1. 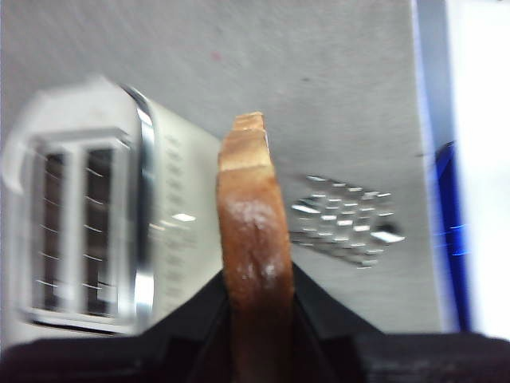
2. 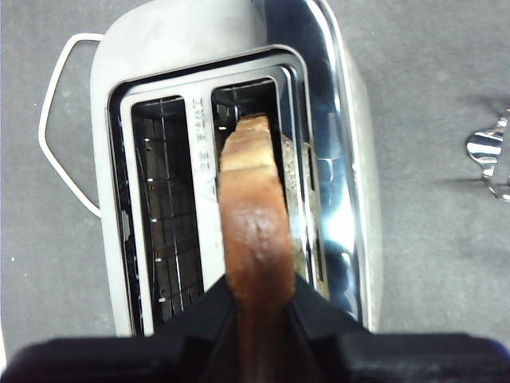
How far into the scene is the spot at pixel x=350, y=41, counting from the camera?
It's roughly 0.335 m from the lens.
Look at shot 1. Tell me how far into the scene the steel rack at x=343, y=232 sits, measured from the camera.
It's about 0.410 m away.
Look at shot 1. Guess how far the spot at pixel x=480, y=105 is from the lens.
The depth is 0.385 m.
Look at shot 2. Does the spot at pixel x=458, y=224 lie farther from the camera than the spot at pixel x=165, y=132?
Yes.
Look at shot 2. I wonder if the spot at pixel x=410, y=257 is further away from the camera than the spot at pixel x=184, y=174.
Yes.
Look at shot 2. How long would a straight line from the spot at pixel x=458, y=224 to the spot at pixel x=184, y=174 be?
Roughly 0.237 m in a straight line.
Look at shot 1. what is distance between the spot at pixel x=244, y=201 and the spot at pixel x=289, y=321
Straight line: 0.035 m.
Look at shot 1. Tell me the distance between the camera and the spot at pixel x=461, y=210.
I'd say 0.379 m.
